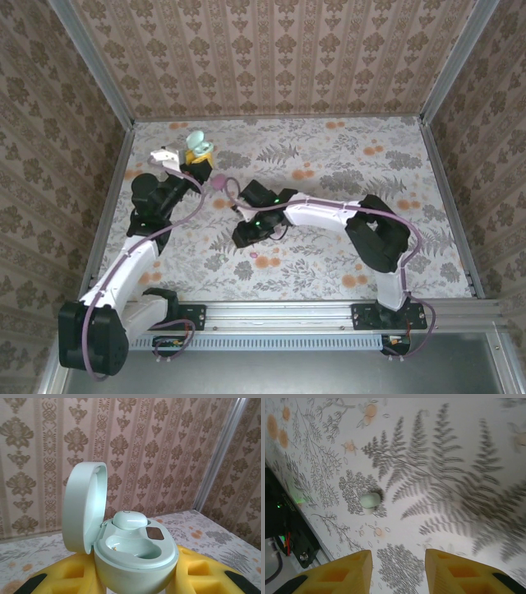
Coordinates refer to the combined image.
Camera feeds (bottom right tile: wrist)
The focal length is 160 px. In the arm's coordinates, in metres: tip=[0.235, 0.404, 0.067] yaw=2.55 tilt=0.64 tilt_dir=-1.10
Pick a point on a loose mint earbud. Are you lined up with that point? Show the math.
Loose mint earbud: at (370, 500)
Spot straight below the gripper: (431, 529)
Error right in the picture ~ -0.057 m
Error up in the picture ~ 0.023 m
Picture right, in the arm's axes = (cos(yaw), sin(yaw)) = (cos(2.55), sin(2.55)) = (-0.830, 0.558)
Picture up, in the arm's axes = (-sin(yaw), cos(yaw)) = (-0.558, -0.830)
Move = error right * picture right + error up * picture up = -0.057 * (-0.830, 0.558) + 0.023 * (-0.558, -0.830) = (0.034, -0.051) m
Target = tip + move = (0.235, 0.404) + (0.034, -0.051) = (0.269, 0.353) m
Length of the move = sqrt(0.034**2 + (-0.051)**2) = 0.061 m
Lined up (within 0.02 m)? 0.061 >= 0.02, so no
